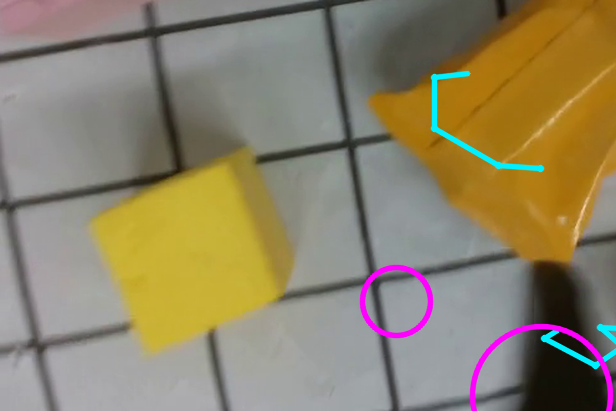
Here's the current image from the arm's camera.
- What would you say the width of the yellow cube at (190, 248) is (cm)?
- Around 4.7 cm, I'd say.
